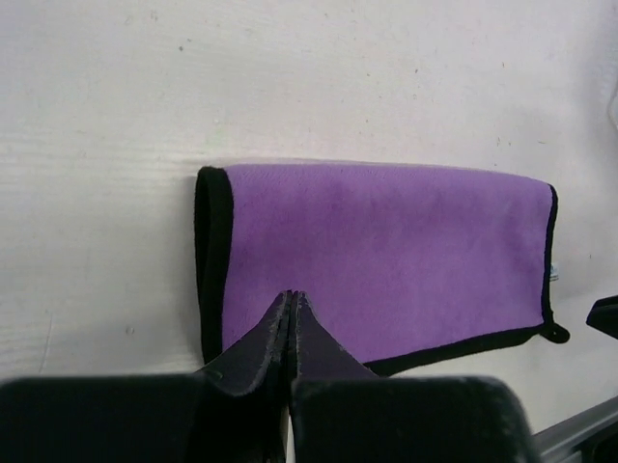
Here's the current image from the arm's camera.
What is the distance between the surface at (147, 131) and the surface at (33, 264), measured point to point? Reply in plain English.
=> The direct distance between the surface at (147, 131) and the surface at (33, 264) works out to 79 millimeters.
how far away is the surface at (21, 336) from the surface at (148, 211)
Reply in plain English.
=> Going straight from the surface at (148, 211) to the surface at (21, 336) covers 75 millimeters.
camera to the surface at (409, 199) distance pls
Reply in plain English.
=> Along the camera's viewing axis, the surface at (409, 199) is 249 millimeters out.
Less than 290 millimeters between the lens and the surface at (33, 264)?
=> Yes.
What distance separates the surface at (21, 336) from the camera? Reply in plain English.
=> From the viewpoint of this photo, the surface at (21, 336) is 161 millimeters away.
Report the point-to-point distance between the surface at (37, 235) and the surface at (409, 199). Reply in plain English.
=> The segment joining the surface at (37, 235) and the surface at (409, 199) has a length of 205 millimeters.
Need to know if the surface at (335, 102) is further from the camera than the surface at (148, 211).
=> Yes.
